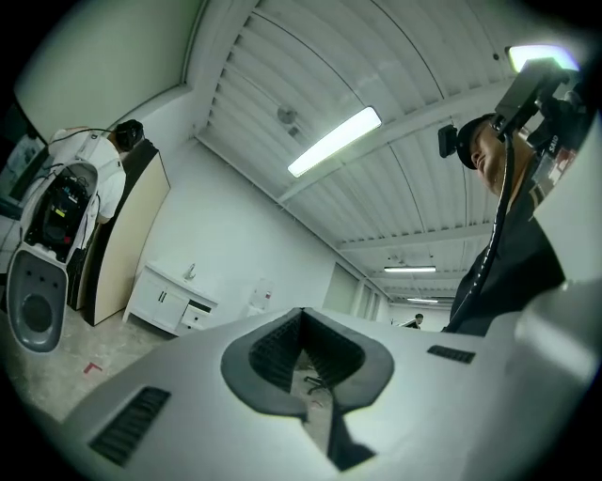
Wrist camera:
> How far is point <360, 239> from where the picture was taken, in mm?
Along the camera's viewing axis, point <360, 239> is 3152 millimeters out.
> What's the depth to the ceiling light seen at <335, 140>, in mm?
The depth of the ceiling light seen at <335, 140> is 1179 millimeters.
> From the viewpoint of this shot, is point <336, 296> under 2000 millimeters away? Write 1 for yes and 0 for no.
0
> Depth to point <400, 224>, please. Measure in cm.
Measured from the camera, point <400, 224> is 225.8 centimeters away.
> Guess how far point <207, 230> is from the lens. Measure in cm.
Looking through the camera, point <207, 230> is about 202.2 centimeters away.
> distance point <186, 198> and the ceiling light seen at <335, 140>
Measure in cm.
The Euclidean distance from point <186, 198> to the ceiling light seen at <335, 140> measures 225.8 centimeters.
